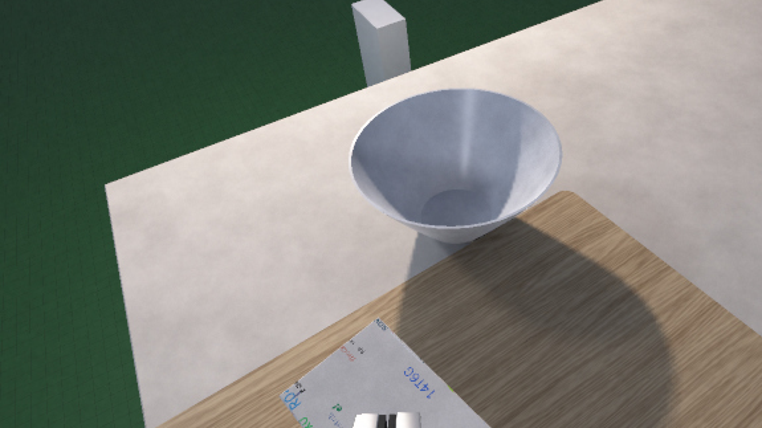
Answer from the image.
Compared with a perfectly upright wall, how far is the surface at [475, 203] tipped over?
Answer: 90 deg
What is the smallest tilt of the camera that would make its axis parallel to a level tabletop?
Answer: 46 deg
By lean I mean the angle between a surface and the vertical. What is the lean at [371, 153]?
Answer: 32 deg
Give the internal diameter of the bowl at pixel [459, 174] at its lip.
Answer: 17.5 centimetres
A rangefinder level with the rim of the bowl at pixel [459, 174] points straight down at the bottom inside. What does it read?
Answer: 8.1 centimetres
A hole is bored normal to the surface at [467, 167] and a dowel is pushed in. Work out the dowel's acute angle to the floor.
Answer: 35 deg
